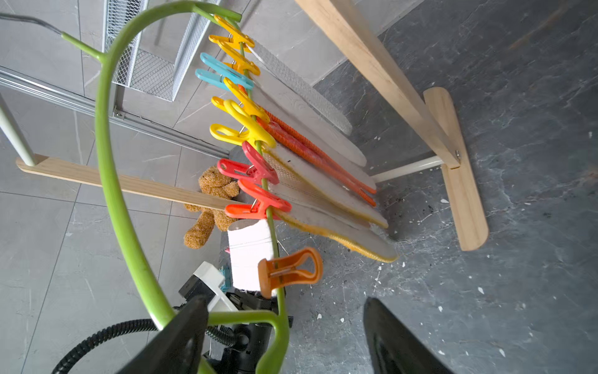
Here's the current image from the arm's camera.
The depth at the orange clip located at 288,270 is 149 mm.
The depth at point 156,338 is 69 mm.
The depth at point 51,21 is 442 mm.
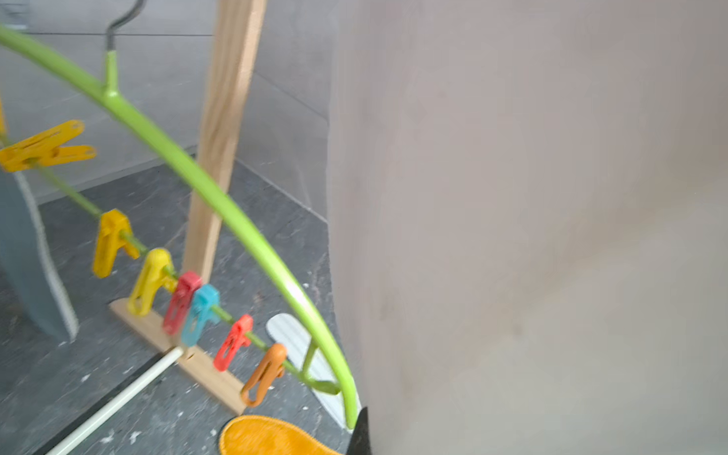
The depth at point 160,205 is 633 mm.
The depth at point 153,354 is 453 mm.
The depth at point 190,59 is 684 mm.
